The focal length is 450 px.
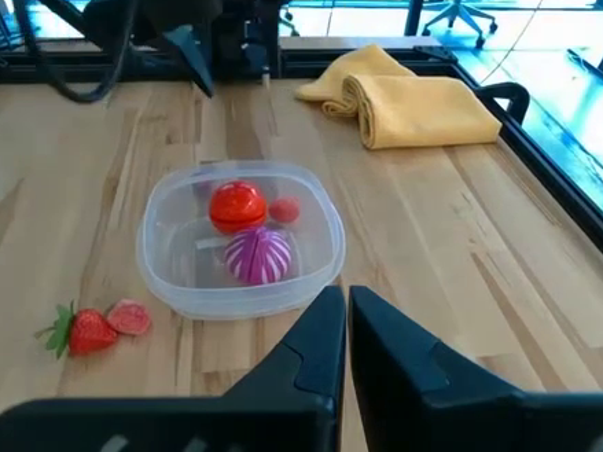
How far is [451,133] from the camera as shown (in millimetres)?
581

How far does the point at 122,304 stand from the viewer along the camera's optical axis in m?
0.36

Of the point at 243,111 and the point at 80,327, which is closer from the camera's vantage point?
the point at 80,327

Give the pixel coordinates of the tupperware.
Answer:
(169, 276)

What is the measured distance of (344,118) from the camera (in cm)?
63.8

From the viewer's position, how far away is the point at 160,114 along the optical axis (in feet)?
2.04

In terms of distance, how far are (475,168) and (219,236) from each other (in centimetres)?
33.4

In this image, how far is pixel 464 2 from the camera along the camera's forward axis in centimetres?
344.0

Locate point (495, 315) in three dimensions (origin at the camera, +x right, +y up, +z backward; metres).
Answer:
(0.171, -0.079, -0.388)

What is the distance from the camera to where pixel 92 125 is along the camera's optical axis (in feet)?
1.94

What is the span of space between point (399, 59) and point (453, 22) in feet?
10.48

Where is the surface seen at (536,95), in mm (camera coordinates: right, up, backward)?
(1546, 858, -2898)

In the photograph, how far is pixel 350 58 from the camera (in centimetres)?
70.8

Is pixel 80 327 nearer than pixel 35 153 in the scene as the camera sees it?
Yes

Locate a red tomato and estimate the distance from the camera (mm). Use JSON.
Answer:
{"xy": [238, 204], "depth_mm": 426}

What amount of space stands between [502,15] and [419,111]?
12.008ft

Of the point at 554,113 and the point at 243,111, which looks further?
the point at 554,113

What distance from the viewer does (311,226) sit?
1.516 ft

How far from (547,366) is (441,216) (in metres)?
0.19
